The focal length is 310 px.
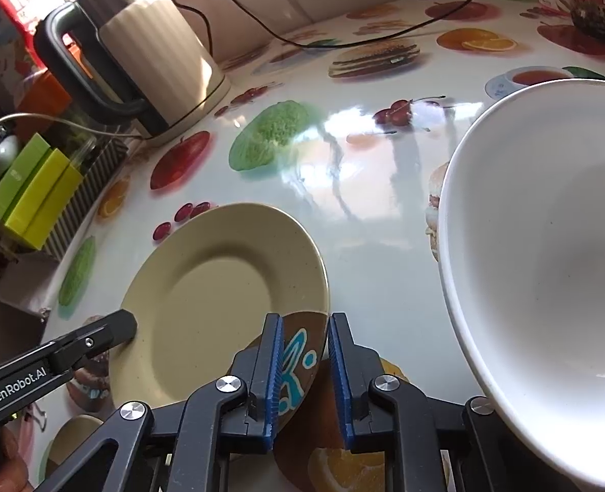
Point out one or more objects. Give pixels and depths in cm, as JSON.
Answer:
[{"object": "saucer", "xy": [297, 354], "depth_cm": 11.6}]

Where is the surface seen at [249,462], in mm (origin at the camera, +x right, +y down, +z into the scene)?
(-23, 97, 114)

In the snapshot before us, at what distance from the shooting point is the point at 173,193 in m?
0.27

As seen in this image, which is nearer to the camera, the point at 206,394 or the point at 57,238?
the point at 206,394

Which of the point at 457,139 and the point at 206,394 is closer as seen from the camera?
the point at 206,394

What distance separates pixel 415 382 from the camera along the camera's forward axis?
0.11 meters

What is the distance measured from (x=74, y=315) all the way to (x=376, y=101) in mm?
341

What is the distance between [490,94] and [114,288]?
0.33 meters

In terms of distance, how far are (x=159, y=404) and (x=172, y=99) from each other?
32.5cm

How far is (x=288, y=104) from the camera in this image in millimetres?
269

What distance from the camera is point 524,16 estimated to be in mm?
211

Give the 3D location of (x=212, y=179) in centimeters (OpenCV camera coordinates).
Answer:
(-7.6, -5.6, 25.1)

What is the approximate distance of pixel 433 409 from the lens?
68mm

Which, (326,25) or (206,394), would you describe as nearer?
(206,394)

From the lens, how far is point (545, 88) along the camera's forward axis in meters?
0.07

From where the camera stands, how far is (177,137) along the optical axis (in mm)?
349

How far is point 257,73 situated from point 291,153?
0.722 ft

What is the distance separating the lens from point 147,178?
1.064 ft
